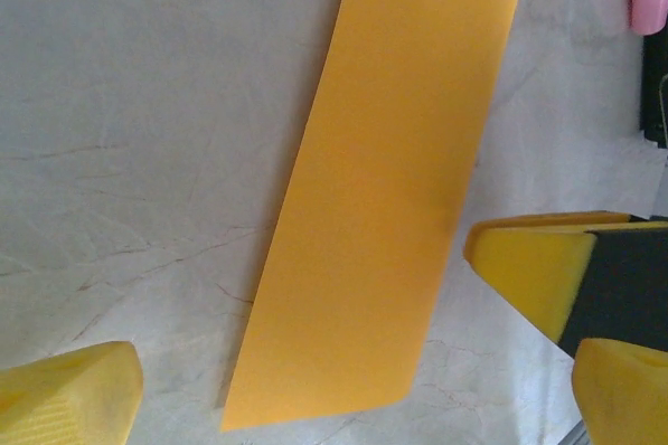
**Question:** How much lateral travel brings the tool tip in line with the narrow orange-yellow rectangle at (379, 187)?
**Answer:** Right 1.0 cm

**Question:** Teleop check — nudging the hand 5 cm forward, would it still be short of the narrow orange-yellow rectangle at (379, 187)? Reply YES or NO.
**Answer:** YES

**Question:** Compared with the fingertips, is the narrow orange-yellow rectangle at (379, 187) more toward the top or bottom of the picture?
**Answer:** Top

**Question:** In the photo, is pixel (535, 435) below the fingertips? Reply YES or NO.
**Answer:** YES

